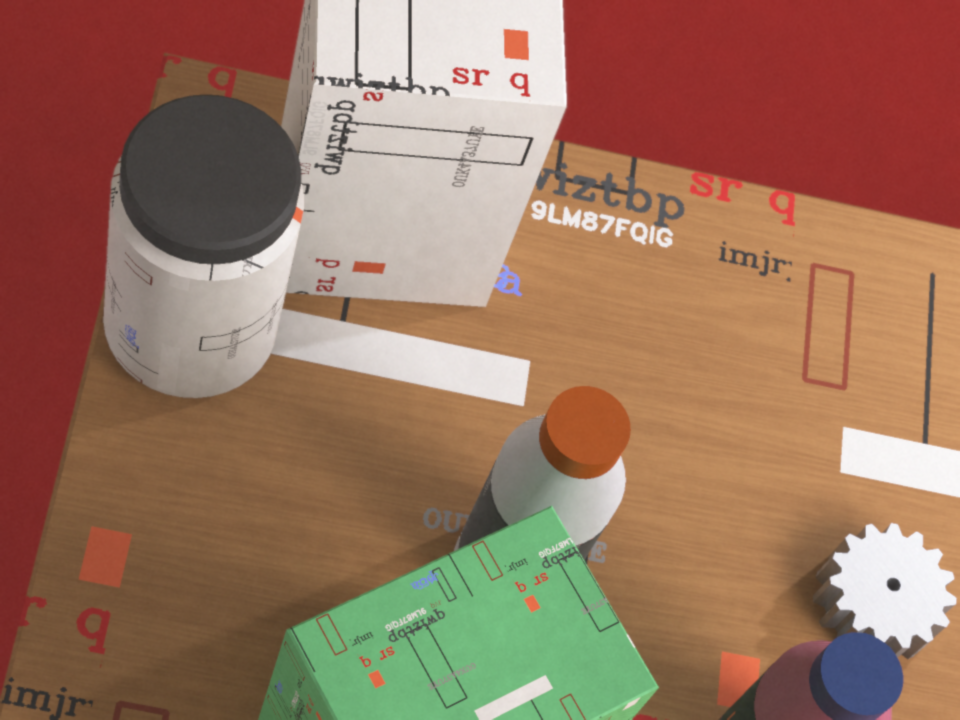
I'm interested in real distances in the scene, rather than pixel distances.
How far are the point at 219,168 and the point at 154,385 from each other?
123 millimetres

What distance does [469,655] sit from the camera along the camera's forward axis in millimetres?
669

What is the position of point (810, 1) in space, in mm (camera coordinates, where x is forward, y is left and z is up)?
(1895, -295, 320)

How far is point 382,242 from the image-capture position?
2.817 ft

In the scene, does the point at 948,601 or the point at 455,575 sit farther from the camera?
the point at 948,601

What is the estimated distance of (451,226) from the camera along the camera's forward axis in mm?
848

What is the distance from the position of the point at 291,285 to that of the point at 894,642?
11.33 inches

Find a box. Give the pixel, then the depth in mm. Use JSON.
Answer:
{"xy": [419, 141], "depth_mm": 790}

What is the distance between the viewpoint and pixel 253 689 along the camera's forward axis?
2.686ft

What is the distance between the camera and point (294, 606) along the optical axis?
0.836 metres

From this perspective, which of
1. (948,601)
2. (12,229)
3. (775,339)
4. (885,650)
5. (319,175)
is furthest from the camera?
(12,229)

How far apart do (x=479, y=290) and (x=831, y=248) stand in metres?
0.171

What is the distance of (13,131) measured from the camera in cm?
168.9

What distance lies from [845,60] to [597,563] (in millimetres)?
1098

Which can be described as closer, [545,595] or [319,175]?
[545,595]

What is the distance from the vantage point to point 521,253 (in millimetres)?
926

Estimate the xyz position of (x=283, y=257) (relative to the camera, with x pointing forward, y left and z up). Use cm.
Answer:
(78.8, 7.3, 3.8)

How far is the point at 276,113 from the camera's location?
935 millimetres
